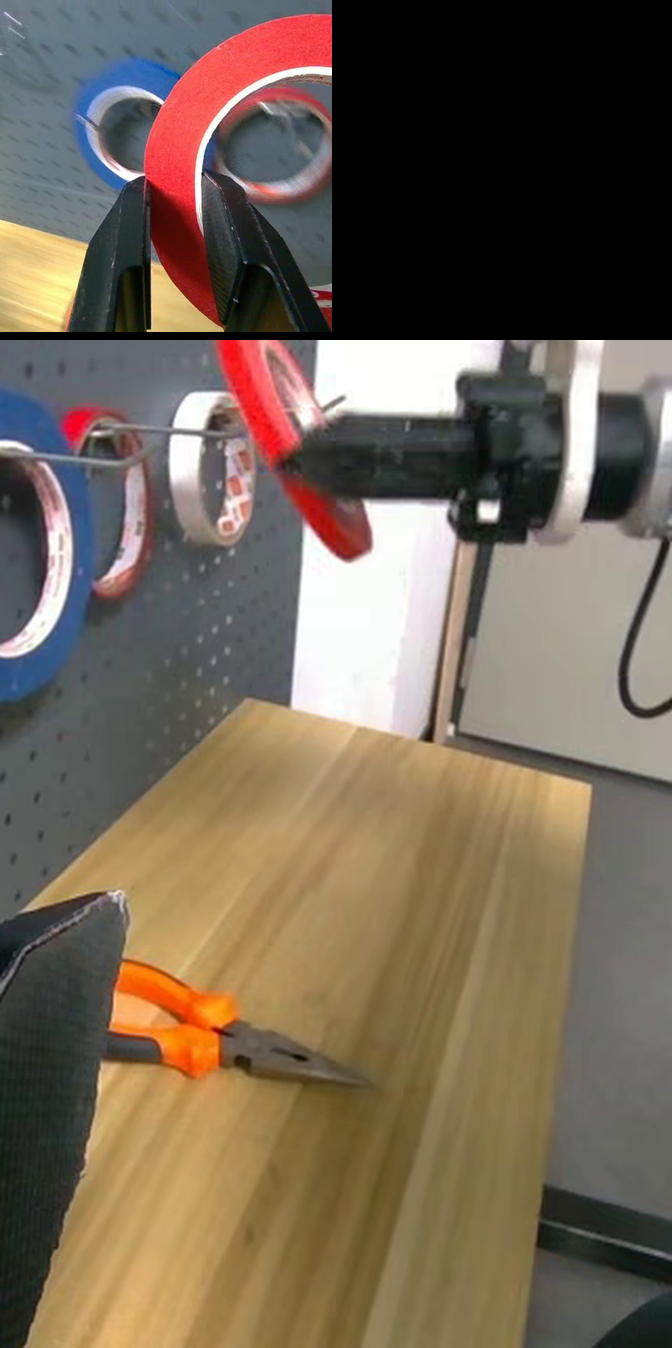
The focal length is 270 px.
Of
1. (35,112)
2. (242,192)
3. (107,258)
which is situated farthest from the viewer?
(35,112)

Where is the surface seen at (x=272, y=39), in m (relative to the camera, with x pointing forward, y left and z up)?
(0.089, -0.034, 0.041)

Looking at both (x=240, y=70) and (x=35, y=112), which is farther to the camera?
(x=35, y=112)

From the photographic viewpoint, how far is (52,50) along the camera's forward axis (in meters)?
0.204

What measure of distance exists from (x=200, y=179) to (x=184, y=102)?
0.027 meters

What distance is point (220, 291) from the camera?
0.225ft

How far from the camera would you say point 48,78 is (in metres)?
0.219

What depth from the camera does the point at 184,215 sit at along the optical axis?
90 millimetres

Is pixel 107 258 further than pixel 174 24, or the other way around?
pixel 174 24

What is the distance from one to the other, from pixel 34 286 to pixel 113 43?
1.000 feet

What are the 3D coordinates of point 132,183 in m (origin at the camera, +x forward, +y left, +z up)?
(0.089, 0.011, -0.006)

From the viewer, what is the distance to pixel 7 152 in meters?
0.296

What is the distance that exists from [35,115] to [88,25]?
0.105m

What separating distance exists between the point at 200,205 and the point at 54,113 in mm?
195

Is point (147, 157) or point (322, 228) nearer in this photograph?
point (147, 157)

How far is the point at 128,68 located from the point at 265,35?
0.121 metres

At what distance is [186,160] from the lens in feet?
0.299

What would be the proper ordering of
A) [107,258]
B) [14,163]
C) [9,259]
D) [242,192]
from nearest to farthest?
1. [107,258]
2. [242,192]
3. [14,163]
4. [9,259]

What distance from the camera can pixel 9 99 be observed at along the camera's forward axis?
0.245m

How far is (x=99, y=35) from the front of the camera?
0.615 feet

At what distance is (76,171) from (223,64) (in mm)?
225

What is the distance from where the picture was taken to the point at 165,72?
0.187 metres

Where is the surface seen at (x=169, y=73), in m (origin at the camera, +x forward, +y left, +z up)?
(0.186, -0.002, 0.063)
